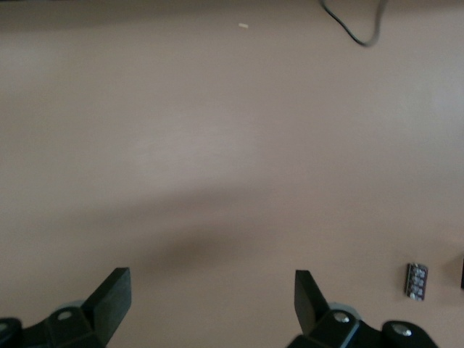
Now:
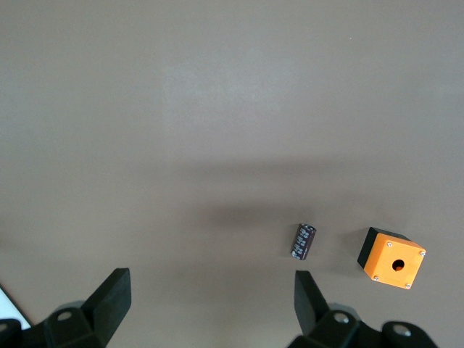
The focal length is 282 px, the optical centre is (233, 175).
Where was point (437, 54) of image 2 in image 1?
out of view
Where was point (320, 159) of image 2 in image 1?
[414, 197]
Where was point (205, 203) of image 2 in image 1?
[319, 264]
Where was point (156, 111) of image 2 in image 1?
[259, 179]
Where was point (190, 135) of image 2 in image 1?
[296, 198]
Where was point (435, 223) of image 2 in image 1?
out of view
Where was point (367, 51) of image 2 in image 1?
[432, 96]
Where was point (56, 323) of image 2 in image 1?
on the gripper
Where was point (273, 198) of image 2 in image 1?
[380, 243]
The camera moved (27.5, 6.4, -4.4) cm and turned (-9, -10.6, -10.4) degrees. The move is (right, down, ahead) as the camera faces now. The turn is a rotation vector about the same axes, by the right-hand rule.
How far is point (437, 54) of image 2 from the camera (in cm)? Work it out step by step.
Match in image 1: out of view, so can't triangulate
Estimated depth ≈ 47.3 cm
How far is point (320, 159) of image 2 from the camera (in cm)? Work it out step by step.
Match in image 1: (414, 197)
Lens distortion: small
Without the rotation = (414, 197) rotated by (9, 10.6, 10.4) degrees = (492, 195)
Shift in x = 492 - 320 = 172 px
Pixels from centre = 492 - 233 = 259 px
Depth = (focal length × move right - pixels from centre × move ahead) / shift = (282 × 27.5 - 259 × (-4.4)) / 172 = (7755 - (-1139.6)) / 172 = 8894.6 / 172 = 51.7 cm
